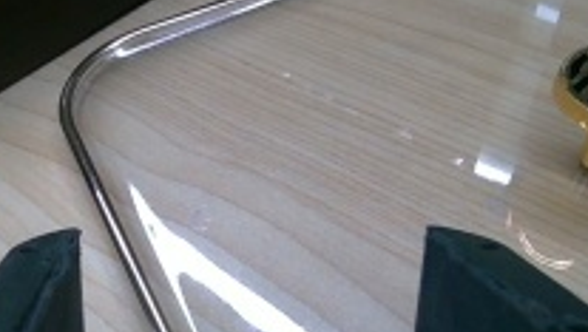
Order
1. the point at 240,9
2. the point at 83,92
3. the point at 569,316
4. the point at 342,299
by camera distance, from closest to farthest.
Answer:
the point at 569,316
the point at 342,299
the point at 83,92
the point at 240,9

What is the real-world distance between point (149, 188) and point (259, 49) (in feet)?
0.24

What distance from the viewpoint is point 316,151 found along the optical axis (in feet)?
0.61

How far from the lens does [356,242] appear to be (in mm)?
162

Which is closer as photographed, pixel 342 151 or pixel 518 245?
pixel 518 245

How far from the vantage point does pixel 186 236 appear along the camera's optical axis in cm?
16.5

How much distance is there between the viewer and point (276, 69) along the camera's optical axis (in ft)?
0.70

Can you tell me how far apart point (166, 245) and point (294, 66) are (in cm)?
8.3

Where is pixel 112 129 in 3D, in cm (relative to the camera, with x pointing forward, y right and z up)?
(19.7, -5.9, 1.2)

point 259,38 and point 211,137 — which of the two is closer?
point 211,137

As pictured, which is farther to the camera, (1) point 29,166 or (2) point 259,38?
(2) point 259,38

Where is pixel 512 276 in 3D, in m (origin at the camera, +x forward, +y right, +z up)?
(0.083, 0.028, -0.014)

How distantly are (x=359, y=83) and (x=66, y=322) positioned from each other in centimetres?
14.7

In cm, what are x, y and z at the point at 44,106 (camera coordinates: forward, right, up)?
(20.6, -8.6, 2.1)

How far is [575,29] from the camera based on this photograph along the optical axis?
22.3cm

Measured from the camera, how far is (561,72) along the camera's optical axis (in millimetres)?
163

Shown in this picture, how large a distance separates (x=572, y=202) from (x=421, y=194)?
0.04 metres

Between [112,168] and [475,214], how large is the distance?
0.10 m

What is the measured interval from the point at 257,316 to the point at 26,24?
135 millimetres

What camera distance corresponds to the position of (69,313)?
8.0 centimetres

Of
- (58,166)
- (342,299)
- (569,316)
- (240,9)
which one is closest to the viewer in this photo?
(569,316)

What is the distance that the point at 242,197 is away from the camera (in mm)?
174

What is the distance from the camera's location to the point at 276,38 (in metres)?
0.23
